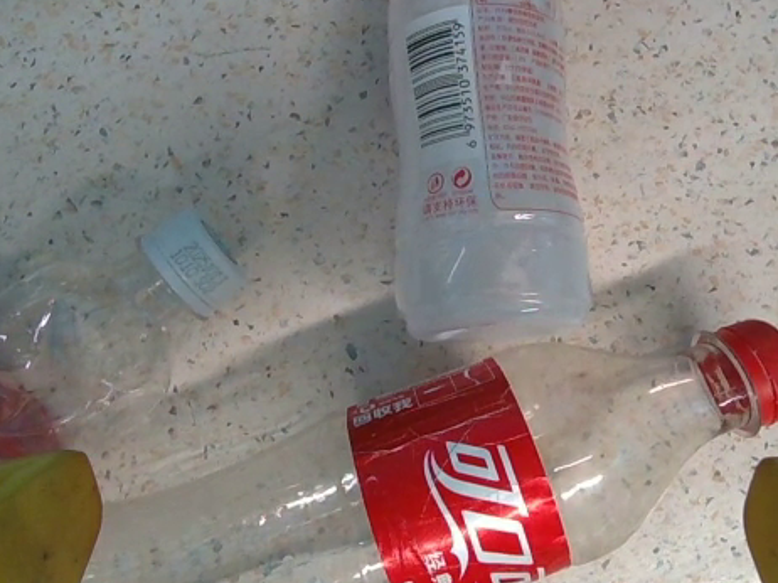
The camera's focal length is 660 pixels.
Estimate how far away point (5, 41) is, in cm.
24.0
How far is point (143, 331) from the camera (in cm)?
22.5
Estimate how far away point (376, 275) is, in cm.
22.9
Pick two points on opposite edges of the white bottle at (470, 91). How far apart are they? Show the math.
True size ~ 5.0 cm
Edge pixels: (391, 94), (562, 89)
Size in pixels = sqrt((562 - 391)**2 + (94 - 89)**2) = 171 px
